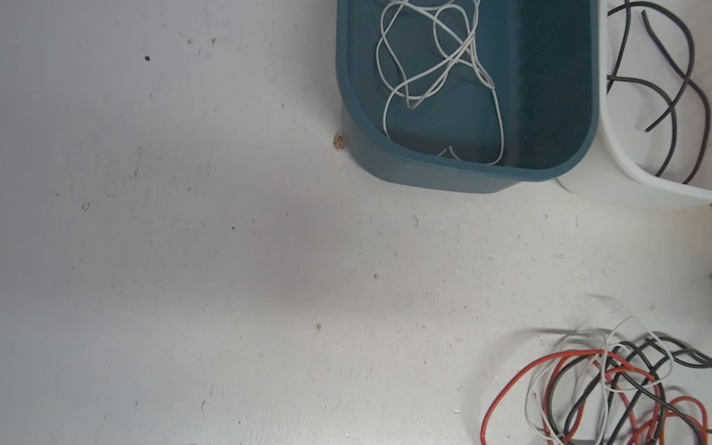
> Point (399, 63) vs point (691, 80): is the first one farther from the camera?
no
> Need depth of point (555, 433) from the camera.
about 9.2in
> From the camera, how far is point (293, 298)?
about 8.8in
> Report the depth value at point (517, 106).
about 11.3in
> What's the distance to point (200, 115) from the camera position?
about 9.4in
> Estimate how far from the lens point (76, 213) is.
about 8.2in
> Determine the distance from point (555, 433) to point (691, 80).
about 13.0in
